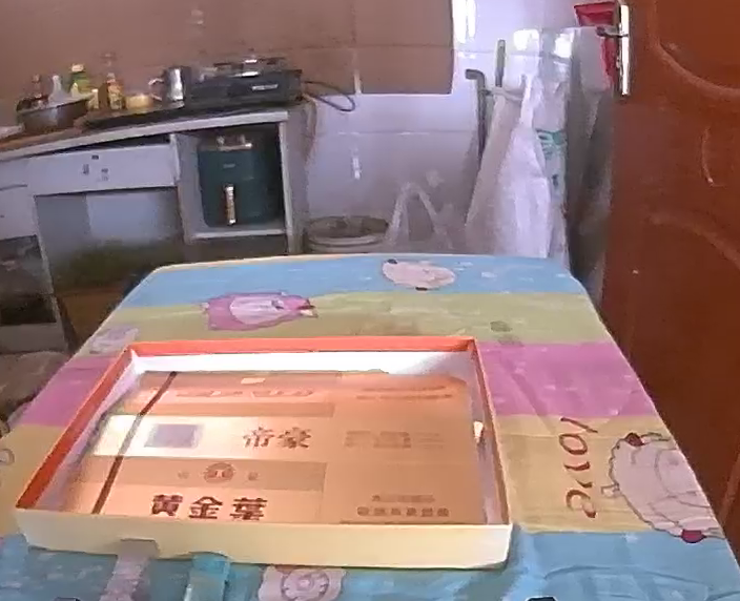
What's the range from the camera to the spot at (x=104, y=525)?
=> ~1.1 ft
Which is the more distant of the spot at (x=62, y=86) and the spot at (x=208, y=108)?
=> The spot at (x=62, y=86)
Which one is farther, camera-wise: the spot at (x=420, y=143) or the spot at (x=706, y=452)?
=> The spot at (x=420, y=143)
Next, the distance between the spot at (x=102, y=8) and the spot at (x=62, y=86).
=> ~1.1 ft
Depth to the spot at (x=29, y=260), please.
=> ~6.6 ft
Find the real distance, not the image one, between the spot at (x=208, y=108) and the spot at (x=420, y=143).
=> ~2.6 ft
